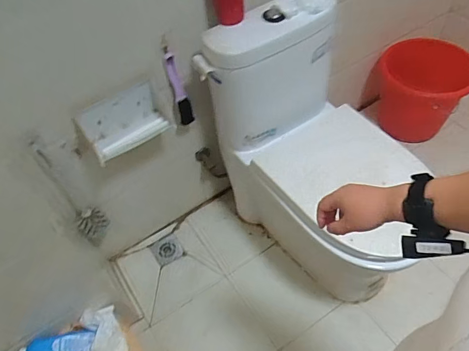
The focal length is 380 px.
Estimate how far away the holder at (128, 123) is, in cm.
95.8
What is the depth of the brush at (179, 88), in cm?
102.3
